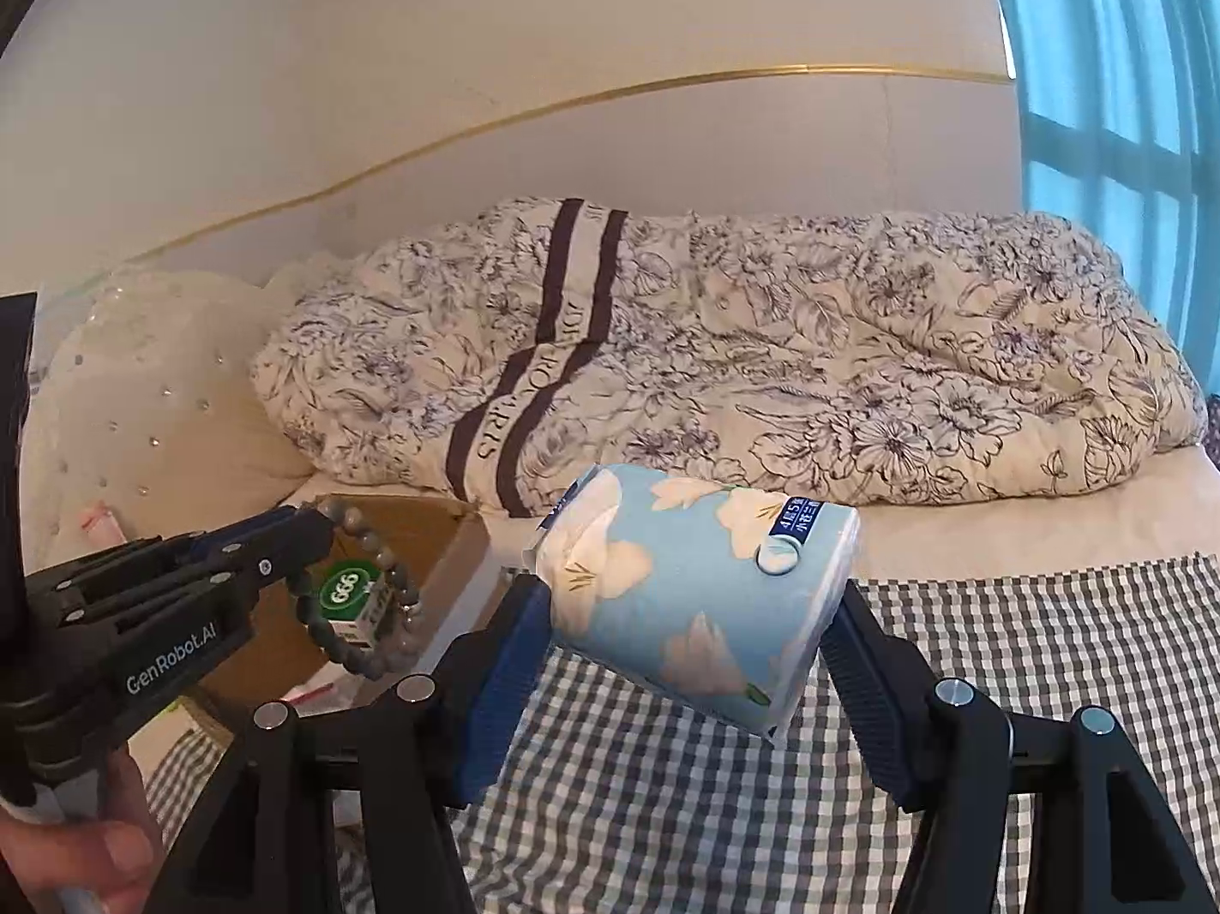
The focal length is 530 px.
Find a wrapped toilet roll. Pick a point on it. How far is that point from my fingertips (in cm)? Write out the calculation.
Where the fingertips would meet: pixel (690, 593), depth ≈ 12.9 cm
Wrapped toilet roll: pixel (694, 584), depth ≈ 10.4 cm
Ahead = object depth - fingertip depth = 10.4 - 12.9 = -2.5 cm
Right of the fingertips ≈ 0.1 cm
Down from the fingertips ≈ -0.9 cm
Total distance = √(ahead² + right² + down²) = √((-2.5)² + 0.1² + (-0.9)²) = 2.7 cm
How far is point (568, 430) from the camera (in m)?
0.677
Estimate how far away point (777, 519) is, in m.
0.110
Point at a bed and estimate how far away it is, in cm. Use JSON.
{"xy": [1071, 507], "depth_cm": 48.3}
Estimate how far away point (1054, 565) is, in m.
0.423
